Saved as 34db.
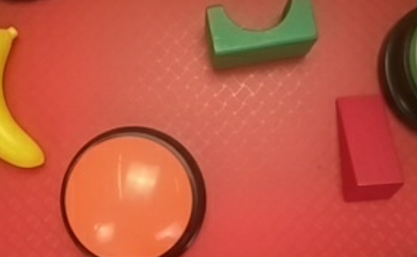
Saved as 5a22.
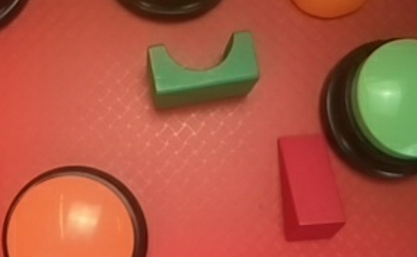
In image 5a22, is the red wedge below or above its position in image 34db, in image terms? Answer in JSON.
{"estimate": "below"}
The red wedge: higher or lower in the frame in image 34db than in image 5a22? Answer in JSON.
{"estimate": "higher"}
